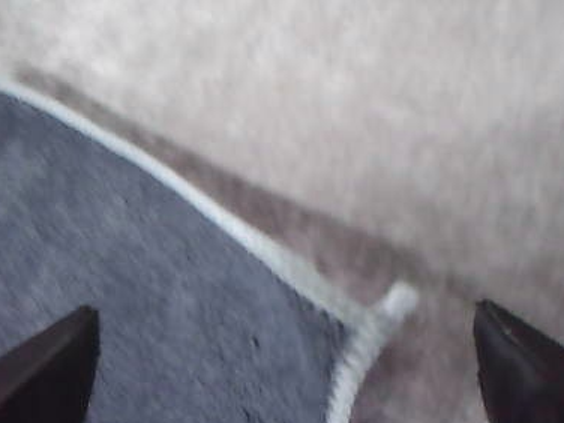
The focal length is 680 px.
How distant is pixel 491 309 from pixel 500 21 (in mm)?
72

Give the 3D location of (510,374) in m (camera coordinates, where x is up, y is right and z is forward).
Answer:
(-0.025, 0.036, 0.109)

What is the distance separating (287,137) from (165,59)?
71 mm

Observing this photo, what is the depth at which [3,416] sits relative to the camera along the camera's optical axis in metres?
0.091

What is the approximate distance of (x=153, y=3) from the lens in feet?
0.827

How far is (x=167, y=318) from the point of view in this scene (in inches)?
8.06

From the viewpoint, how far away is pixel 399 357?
6.10 inches

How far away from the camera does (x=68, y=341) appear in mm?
110

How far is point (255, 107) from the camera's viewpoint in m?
0.204

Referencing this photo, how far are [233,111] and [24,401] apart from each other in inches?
5.06

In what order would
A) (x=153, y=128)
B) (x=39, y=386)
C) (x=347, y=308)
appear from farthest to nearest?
(x=153, y=128) → (x=347, y=308) → (x=39, y=386)

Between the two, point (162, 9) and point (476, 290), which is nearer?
point (476, 290)

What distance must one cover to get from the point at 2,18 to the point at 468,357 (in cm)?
28.8

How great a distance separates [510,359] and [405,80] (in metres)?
0.085

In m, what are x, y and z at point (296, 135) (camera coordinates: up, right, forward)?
(0.021, 0.004, 0.191)

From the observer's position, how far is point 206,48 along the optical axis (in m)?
0.226

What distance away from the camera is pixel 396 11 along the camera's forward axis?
0.178m

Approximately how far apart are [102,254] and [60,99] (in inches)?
3.22

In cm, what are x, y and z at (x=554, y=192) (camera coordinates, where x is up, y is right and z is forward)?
(0.4, 5.6, 14.1)

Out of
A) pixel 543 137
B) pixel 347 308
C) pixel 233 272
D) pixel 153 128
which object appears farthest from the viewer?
pixel 153 128

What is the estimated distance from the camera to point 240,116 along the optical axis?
0.207m

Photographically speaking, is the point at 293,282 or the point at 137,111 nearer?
the point at 293,282

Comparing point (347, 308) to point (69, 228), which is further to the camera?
point (69, 228)
